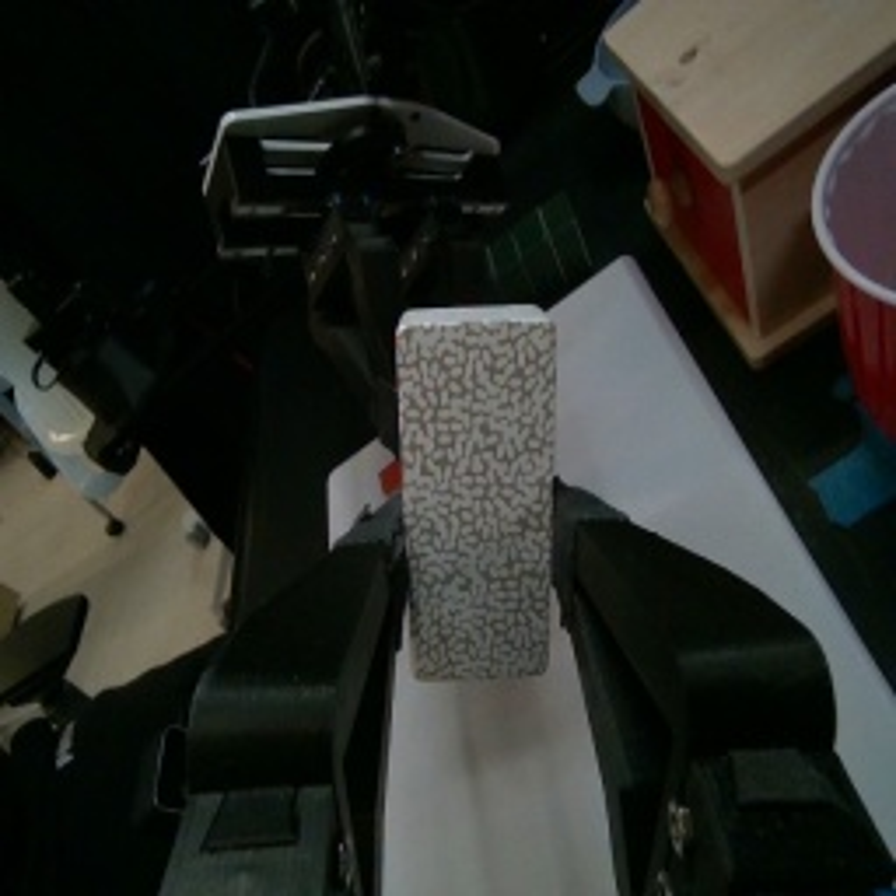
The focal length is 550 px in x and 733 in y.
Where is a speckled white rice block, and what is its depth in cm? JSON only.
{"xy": [477, 386], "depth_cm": 12.1}
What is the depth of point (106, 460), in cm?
77.2
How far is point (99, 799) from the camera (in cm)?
58.7
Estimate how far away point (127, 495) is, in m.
2.903
